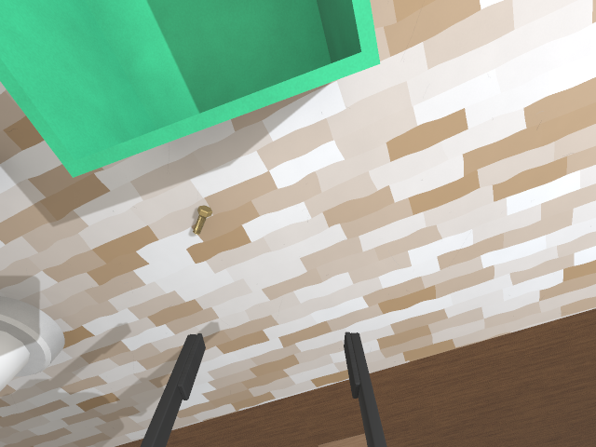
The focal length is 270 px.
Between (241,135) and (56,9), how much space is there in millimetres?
102

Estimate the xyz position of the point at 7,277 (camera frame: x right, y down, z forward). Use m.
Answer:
(-0.253, 0.047, 0.233)

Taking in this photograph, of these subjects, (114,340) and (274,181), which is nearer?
(274,181)

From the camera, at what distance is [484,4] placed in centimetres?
15.3

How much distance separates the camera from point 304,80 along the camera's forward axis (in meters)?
0.098

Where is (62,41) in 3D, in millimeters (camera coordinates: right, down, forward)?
(-108, -83, 122)

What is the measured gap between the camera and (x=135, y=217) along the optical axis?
20.9cm

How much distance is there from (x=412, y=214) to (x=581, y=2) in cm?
15.3

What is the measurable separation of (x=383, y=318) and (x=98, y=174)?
0.899 ft

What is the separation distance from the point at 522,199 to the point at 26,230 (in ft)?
1.294

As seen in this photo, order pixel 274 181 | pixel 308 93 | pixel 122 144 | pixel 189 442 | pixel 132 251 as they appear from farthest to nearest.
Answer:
pixel 189 442, pixel 132 251, pixel 274 181, pixel 308 93, pixel 122 144

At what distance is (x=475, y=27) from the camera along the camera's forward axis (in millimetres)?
158

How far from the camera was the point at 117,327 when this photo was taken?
0.865ft

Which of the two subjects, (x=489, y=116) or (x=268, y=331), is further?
(x=268, y=331)

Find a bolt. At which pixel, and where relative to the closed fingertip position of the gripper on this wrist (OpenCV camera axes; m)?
[201,218], offset (-0.062, -0.060, 0.074)

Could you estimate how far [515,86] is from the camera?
0.567 ft

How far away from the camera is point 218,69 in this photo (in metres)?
0.162

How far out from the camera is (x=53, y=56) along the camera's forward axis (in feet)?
0.377
